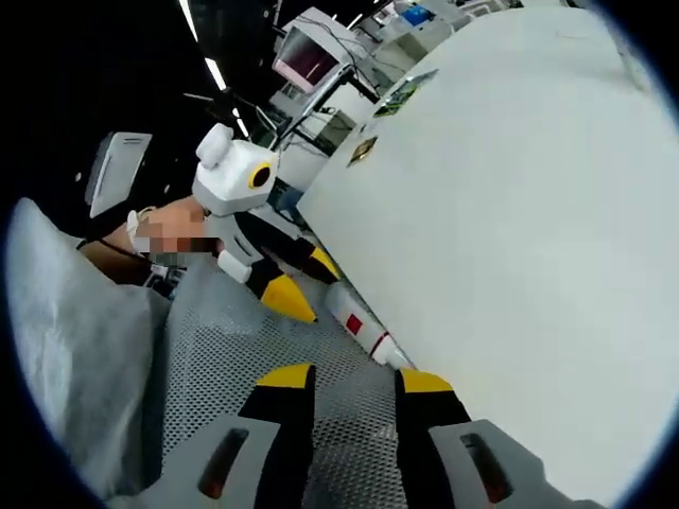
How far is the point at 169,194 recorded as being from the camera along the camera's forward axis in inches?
131.13

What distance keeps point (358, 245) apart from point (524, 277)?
169 millimetres

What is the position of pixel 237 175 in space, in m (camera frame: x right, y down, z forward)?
(-0.098, -0.076, 0.159)

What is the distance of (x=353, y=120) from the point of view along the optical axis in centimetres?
159.5

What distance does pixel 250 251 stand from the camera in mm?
179

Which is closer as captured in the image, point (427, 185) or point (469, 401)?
point (469, 401)

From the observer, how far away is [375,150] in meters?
0.323

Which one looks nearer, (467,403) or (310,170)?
(467,403)

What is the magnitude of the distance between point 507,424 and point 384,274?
5.88 inches

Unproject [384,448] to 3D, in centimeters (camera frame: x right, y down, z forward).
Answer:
(2.0, 11.6, 10.7)

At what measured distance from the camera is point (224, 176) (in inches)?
6.16

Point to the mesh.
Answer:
(212, 361)

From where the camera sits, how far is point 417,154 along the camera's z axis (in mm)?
231

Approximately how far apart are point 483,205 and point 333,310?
0.536 feet

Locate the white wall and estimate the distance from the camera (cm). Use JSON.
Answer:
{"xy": [509, 212], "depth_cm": 12.2}

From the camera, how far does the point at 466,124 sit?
187 millimetres

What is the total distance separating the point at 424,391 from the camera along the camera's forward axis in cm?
8.2

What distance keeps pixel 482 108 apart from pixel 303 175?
1.658 meters

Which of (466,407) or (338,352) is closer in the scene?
(466,407)
